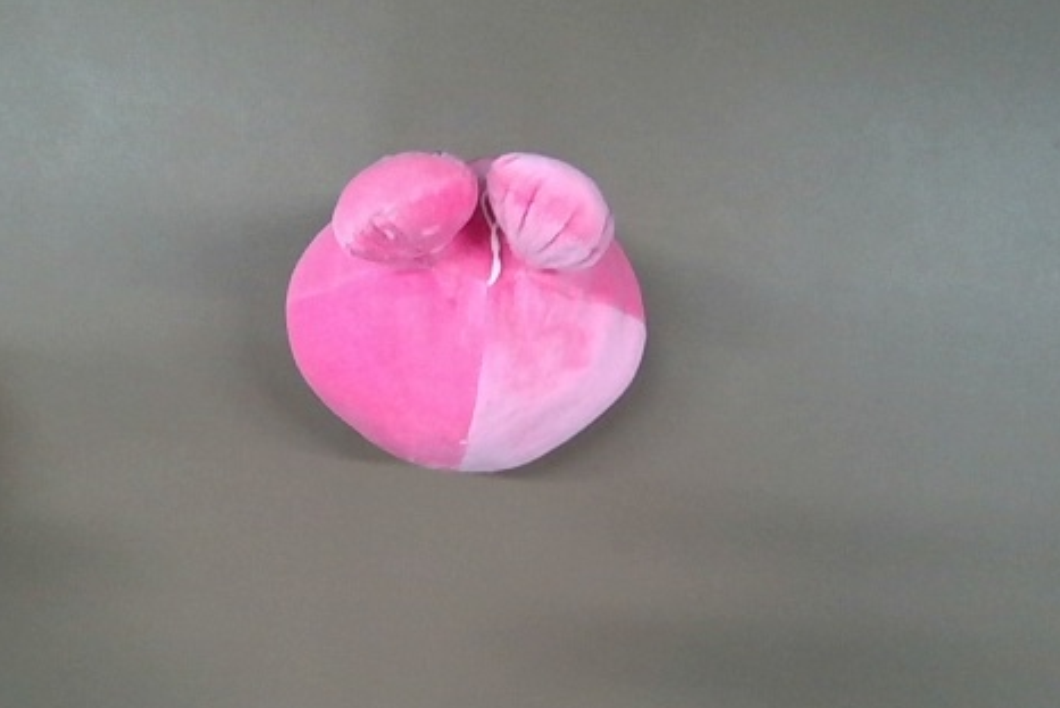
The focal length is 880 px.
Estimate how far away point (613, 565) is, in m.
0.560
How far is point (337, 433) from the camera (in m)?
0.547
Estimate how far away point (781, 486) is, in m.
0.545
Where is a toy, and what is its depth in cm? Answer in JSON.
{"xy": [465, 310], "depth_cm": 38.1}
